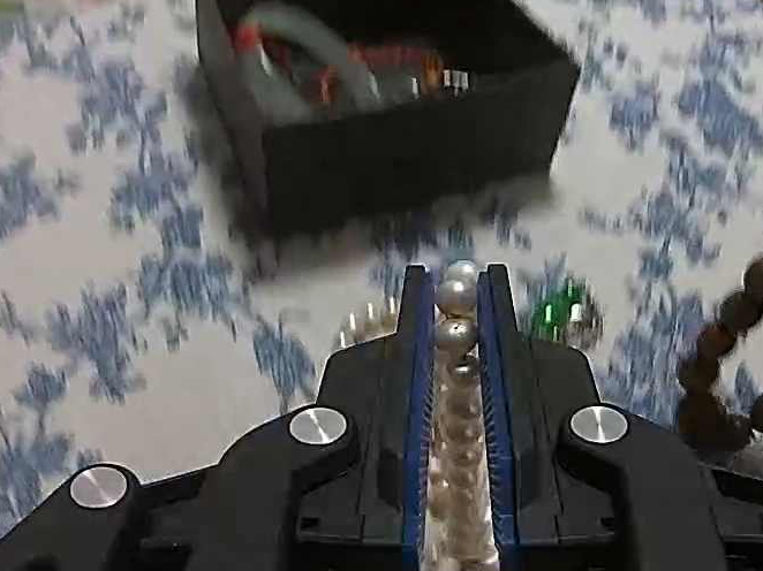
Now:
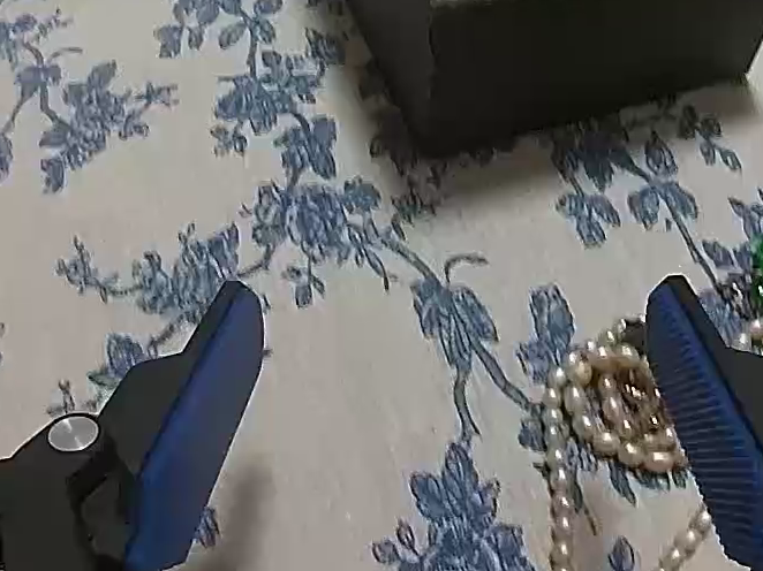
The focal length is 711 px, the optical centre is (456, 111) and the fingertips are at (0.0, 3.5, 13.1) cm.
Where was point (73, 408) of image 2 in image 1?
[3, 418]
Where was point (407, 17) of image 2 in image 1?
[251, 132]
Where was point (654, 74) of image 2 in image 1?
[463, 170]
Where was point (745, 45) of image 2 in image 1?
[543, 147]
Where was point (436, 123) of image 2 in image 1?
[273, 213]
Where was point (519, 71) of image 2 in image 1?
[338, 173]
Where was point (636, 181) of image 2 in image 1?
[437, 257]
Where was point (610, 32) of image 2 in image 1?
[418, 142]
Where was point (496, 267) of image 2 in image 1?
[318, 321]
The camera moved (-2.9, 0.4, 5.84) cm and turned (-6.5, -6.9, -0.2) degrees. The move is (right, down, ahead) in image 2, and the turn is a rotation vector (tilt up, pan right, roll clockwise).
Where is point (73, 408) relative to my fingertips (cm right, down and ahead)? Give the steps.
In image 1: (3, 418)
Lens distortion: too large to triangulate
Depth ≈ 13.9 cm
Right of the camera ≈ -9.0 cm
Down from the camera ≈ 7.0 cm
From the fingertips = (right, down, depth) - fingertips = (-9.0, 7.0, 13.9) - (0.0, 3.5, 13.1) = (-9.0, 3.5, 0.8) cm
Is that point where the fingertips would close? no
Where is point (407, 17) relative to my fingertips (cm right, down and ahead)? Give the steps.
In image 1: (251, 132)
Lens distortion: too large to triangulate
Depth ≈ 18.7 cm
Right of the camera = (x - centre x) × depth / focal length = (407 - 456) × 18.7 / 711 = -1.3 cm
Down from the camera = (y - centre y) × depth / focal length = (17 - 111) × 18.7 / 711 = -2.5 cm
From the fingertips = (right, down, depth) - fingertips = (-1.3, -2.5, 18.7) - (0.0, 3.5, 13.1) = (-1.3, -6.0, 5.6) cm
Is that point where the fingertips would close? no
